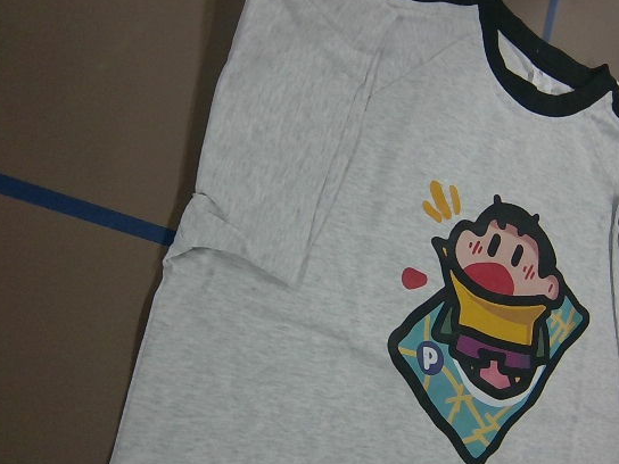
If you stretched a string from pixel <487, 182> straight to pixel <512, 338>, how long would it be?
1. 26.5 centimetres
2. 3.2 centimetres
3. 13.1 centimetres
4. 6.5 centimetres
3. 13.1 centimetres
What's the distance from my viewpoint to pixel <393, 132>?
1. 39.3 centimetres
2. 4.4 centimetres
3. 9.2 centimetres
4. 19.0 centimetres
1. 39.3 centimetres
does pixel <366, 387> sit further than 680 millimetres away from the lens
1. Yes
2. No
2. No
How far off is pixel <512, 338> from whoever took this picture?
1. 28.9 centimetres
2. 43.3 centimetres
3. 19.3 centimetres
2. 43.3 centimetres
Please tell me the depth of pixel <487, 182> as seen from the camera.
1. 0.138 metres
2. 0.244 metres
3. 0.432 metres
3. 0.432 metres
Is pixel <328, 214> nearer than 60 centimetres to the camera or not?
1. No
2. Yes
2. Yes
